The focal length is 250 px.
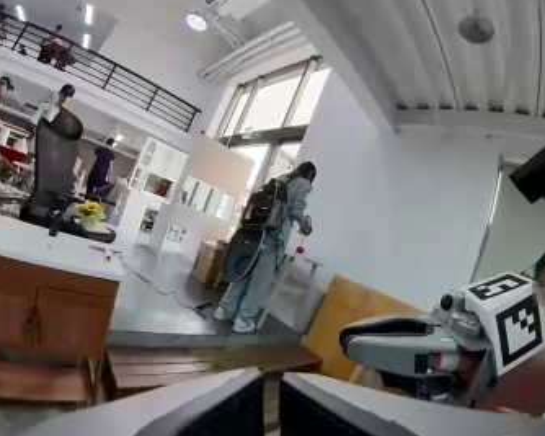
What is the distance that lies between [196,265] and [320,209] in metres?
1.756

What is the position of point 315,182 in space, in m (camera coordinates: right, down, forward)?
(0.552, -0.466, 3.162)

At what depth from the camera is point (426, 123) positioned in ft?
7.514

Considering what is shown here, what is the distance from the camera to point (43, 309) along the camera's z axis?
2.162ft

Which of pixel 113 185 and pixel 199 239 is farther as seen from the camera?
pixel 199 239

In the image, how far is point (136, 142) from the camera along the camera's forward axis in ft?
22.599

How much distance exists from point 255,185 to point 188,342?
10.994 ft

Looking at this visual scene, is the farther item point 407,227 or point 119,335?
point 407,227

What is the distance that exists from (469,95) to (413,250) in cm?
155.6

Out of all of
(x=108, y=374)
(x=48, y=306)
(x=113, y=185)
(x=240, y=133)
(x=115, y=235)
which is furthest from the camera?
(x=240, y=133)

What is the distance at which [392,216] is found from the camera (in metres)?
2.348

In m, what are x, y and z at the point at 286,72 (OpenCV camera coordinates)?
(0.312, -3.296, 5.303)

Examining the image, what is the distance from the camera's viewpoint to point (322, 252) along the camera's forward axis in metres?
2.731

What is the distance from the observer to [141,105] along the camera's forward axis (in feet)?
20.076

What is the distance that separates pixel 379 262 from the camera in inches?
89.55

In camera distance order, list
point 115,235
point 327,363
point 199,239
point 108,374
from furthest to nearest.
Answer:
1. point 199,239
2. point 327,363
3. point 115,235
4. point 108,374

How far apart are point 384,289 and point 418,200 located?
0.936m

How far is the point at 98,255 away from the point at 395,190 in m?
2.543

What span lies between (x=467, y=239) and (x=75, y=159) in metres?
3.246

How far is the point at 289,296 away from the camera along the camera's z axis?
2545mm

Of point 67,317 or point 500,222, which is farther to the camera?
point 500,222

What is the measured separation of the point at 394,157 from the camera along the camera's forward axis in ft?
8.328

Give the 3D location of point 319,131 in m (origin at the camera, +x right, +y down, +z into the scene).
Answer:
(0.651, -1.231, 3.438)
